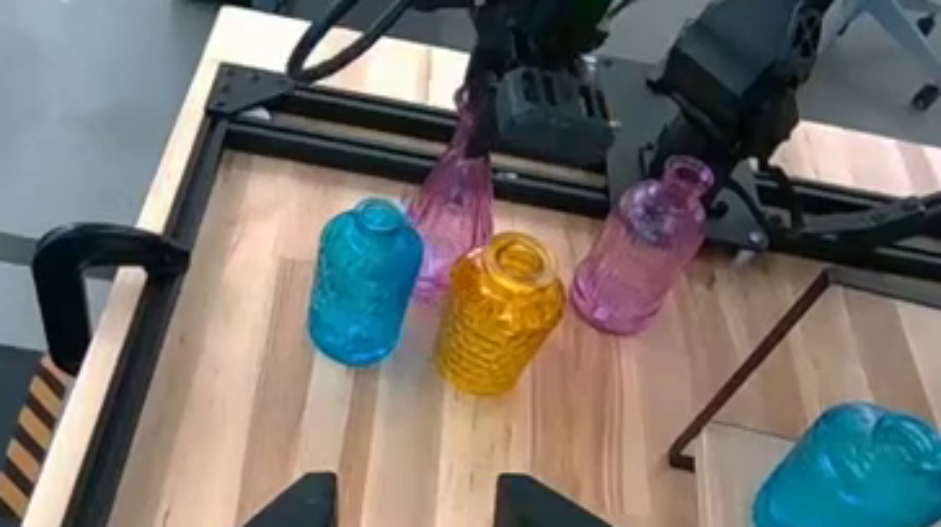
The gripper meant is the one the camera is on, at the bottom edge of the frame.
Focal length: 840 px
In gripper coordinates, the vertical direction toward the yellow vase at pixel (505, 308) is down.
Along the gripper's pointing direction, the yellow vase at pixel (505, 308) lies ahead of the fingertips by 37.3 cm.
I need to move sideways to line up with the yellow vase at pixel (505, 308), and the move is 7.8 cm right.
